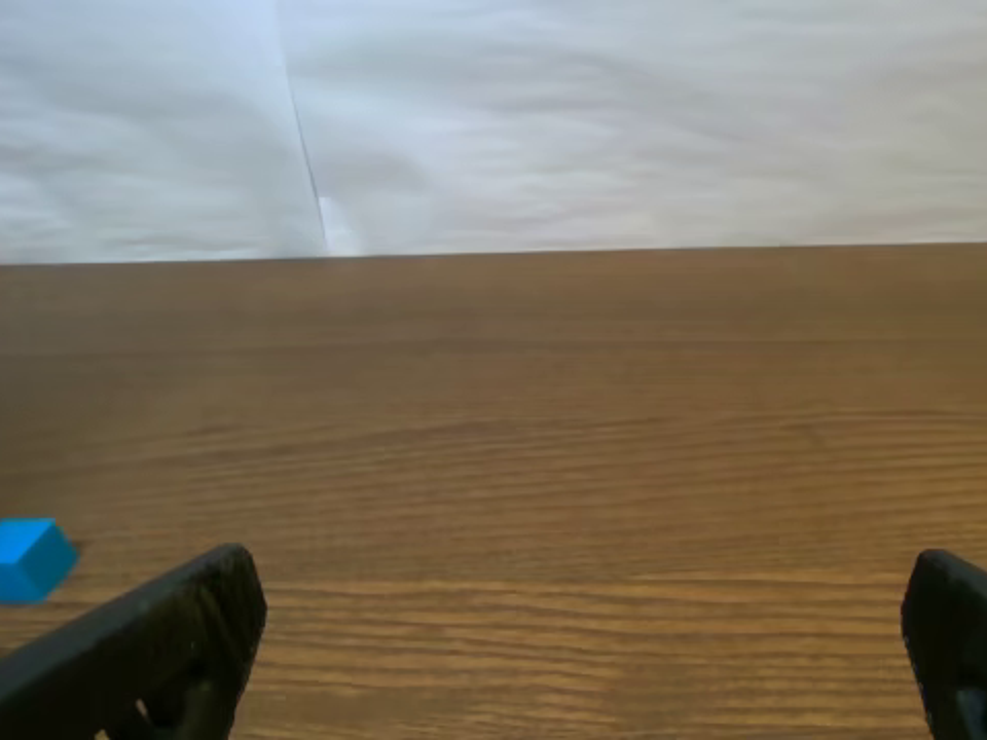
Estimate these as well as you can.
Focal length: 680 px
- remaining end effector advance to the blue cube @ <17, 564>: 14.3 centimeters
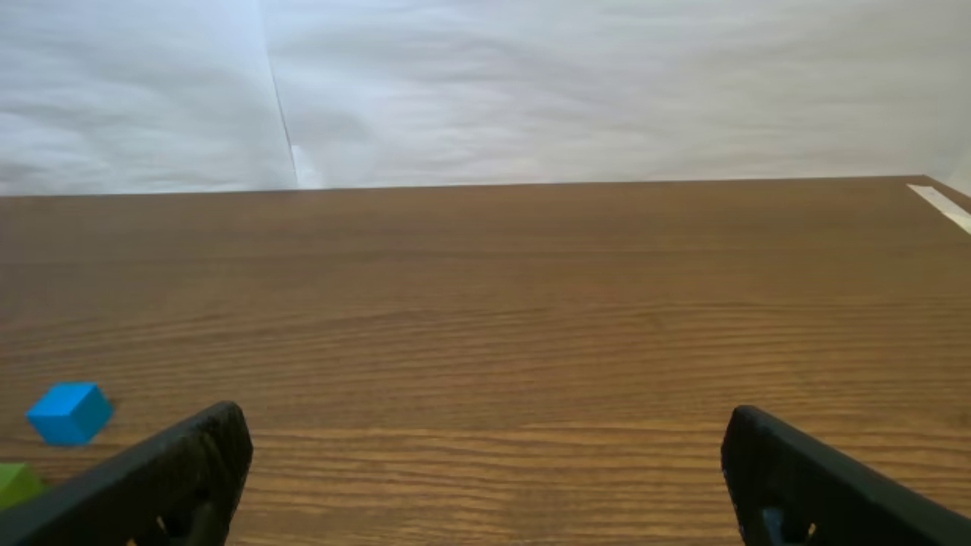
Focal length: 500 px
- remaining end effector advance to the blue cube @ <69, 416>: 14.3 centimeters
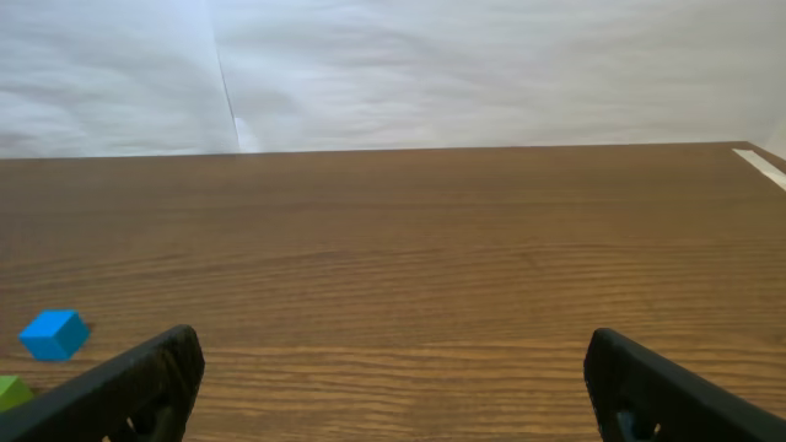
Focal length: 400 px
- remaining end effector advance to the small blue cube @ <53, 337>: 14.3 centimeters
